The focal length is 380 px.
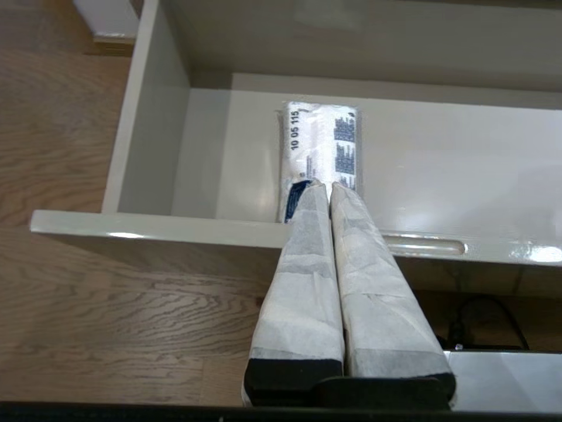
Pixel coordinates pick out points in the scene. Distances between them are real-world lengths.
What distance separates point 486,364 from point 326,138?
444mm

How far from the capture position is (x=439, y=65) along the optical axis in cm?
53.4

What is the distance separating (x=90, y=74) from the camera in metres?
1.088

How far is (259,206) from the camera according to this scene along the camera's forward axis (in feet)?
1.730

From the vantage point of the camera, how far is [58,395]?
0.814m

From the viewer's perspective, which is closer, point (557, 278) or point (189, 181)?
point (557, 278)

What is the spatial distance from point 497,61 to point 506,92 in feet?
0.257

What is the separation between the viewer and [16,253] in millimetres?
941

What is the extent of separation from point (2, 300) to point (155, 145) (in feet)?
2.435

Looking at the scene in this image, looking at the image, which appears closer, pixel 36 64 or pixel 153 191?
pixel 153 191

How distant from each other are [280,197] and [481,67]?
1.111 feet

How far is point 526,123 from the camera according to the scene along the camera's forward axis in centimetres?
55.8

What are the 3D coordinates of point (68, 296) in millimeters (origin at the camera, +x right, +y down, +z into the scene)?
(-502, 201, 906)

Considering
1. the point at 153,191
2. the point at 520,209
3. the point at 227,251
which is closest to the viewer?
the point at 227,251

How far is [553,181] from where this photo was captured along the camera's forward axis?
53.1 centimetres

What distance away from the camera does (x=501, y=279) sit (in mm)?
367

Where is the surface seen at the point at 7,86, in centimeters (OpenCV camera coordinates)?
(-76.5, -34.7, 108.4)

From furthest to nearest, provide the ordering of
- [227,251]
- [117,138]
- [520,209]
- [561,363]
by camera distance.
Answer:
[561,363], [520,209], [117,138], [227,251]

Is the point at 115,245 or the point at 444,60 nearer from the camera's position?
the point at 115,245

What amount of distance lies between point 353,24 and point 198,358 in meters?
0.737

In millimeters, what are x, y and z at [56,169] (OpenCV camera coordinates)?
(-583, -108, 1003)

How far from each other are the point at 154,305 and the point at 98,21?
765mm

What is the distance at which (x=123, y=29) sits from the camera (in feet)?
3.426
